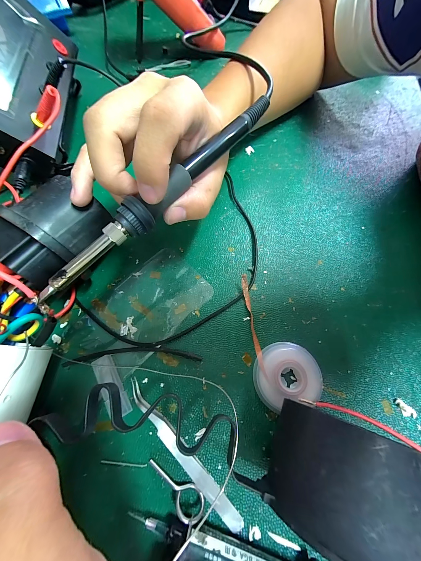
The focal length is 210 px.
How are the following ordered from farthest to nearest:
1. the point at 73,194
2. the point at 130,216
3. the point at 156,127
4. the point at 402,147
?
the point at 402,147 > the point at 73,194 > the point at 130,216 > the point at 156,127

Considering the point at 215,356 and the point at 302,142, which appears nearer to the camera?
the point at 215,356

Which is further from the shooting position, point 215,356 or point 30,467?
point 215,356

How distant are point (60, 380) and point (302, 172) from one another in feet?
1.044

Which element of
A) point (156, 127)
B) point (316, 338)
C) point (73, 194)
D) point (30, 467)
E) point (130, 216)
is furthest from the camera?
point (316, 338)

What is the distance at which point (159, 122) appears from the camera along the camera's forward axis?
3.87 inches

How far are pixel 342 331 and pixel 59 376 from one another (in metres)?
0.236

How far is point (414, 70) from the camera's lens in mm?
209

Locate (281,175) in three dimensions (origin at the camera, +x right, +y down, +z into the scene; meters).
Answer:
(0.084, -0.125, 0.250)

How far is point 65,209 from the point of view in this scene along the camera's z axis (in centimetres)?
15.4

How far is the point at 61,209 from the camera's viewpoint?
6.03 inches

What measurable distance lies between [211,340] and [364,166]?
274 millimetres

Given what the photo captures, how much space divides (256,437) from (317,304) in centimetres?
11.9

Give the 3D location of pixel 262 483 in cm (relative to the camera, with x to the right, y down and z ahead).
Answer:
(2.8, 10.8, 11.3)

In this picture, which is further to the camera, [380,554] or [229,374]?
[229,374]

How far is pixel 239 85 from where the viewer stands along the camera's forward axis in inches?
7.75

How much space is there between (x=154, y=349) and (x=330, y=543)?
0.138m

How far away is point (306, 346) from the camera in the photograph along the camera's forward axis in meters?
0.177

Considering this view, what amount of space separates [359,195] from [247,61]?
0.582ft

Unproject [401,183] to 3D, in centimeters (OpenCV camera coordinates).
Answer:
(22.2, -11.3, 24.6)

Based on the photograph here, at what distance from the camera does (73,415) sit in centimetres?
15.9

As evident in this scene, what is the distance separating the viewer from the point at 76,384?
0.169m

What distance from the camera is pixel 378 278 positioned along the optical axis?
0.201 metres
